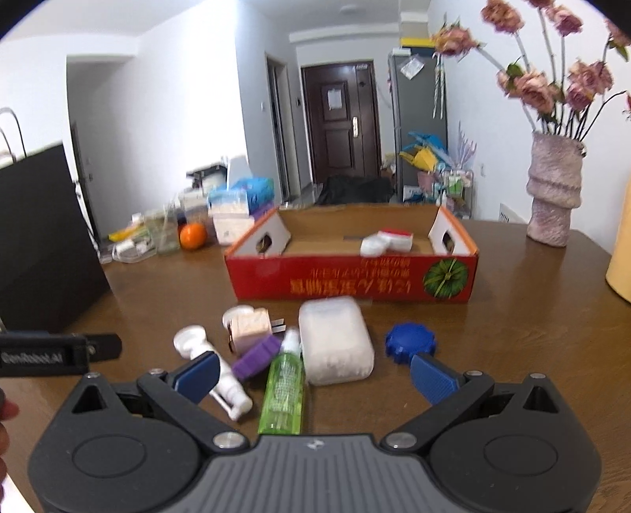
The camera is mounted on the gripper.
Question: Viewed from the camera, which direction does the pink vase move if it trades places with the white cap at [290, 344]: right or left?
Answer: left

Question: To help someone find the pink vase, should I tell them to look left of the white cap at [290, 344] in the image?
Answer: no

